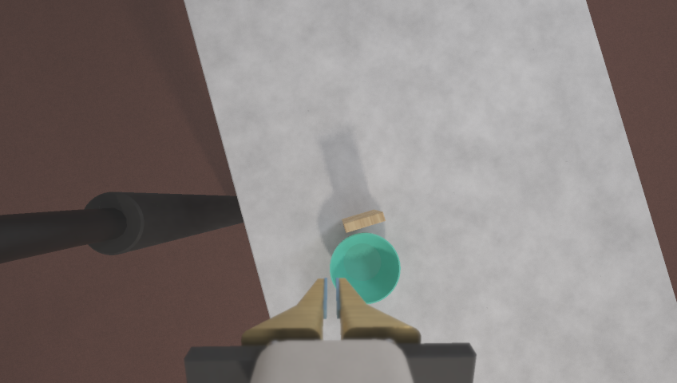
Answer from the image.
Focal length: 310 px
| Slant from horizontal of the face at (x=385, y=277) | 59° |
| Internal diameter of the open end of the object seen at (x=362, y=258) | 9.1 cm |
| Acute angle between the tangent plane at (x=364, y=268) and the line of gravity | 90° |
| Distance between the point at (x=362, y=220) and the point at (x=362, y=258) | 10.4 cm |
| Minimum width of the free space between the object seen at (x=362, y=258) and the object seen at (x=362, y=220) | 1.0 cm |
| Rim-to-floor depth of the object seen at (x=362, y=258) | 4.1 cm |
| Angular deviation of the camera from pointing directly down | 2° |
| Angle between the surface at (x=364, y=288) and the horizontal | 57° |
